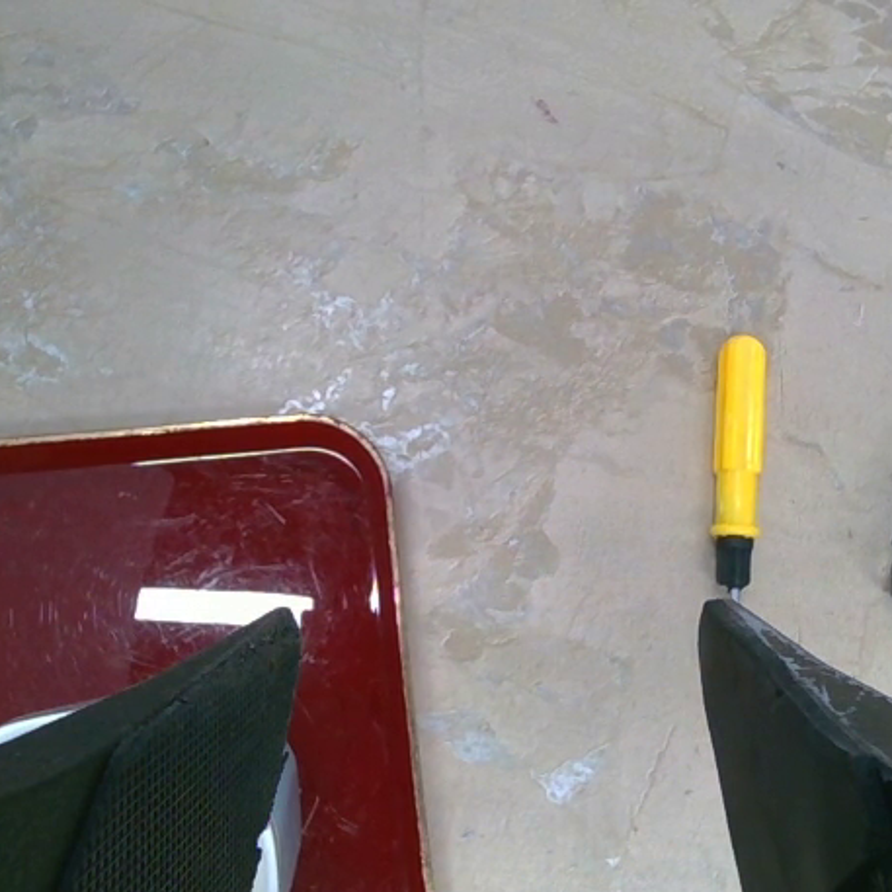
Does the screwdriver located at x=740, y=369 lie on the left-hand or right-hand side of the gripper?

right

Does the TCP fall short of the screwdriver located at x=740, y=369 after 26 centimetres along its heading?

no

